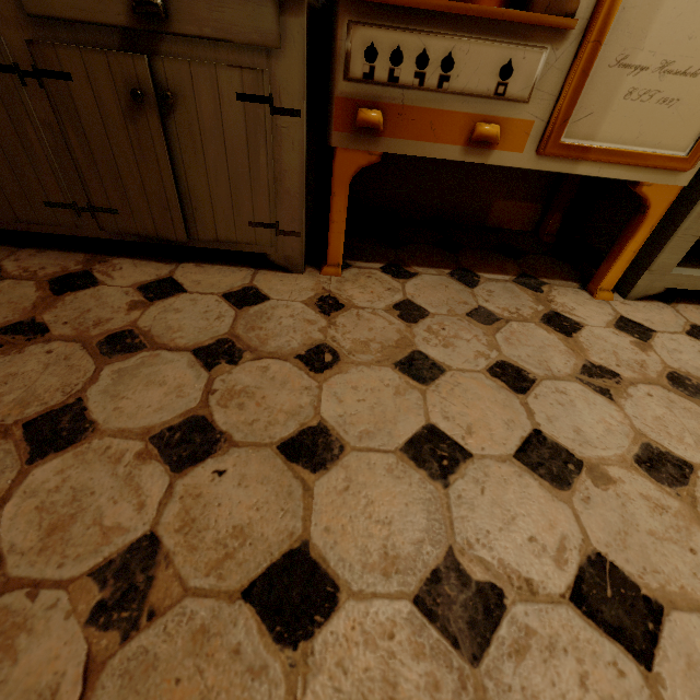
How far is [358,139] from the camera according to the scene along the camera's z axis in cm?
105

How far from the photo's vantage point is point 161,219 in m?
1.17

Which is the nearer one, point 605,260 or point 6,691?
point 6,691

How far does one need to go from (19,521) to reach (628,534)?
1.16 metres

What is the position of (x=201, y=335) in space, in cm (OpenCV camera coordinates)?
(-43, -4, 102)

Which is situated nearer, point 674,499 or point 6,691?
point 6,691

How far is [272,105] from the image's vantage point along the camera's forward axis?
3.19 feet

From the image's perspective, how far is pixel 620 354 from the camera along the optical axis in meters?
1.15

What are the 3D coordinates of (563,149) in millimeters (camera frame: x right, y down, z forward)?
(639, -600, 1046)

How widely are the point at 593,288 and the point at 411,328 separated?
0.85m

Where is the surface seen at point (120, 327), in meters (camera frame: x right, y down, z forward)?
(-0.66, -0.06, 1.01)

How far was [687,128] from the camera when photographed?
1.02 meters

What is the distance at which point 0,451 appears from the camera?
0.71m

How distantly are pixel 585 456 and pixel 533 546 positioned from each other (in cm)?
30

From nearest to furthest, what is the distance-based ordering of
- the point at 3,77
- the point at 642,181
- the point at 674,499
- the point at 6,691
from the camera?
1. the point at 6,691
2. the point at 674,499
3. the point at 3,77
4. the point at 642,181

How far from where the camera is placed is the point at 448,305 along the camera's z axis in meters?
1.27

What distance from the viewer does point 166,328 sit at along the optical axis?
3.38 ft

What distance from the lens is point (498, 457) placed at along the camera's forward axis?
0.82 meters

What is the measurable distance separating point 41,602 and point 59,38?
1.25 m

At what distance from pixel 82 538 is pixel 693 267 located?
212 cm

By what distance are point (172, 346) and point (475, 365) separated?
88cm

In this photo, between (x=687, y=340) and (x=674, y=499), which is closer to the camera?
(x=674, y=499)

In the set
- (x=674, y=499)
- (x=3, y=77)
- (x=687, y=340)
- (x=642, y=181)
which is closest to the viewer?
(x=674, y=499)
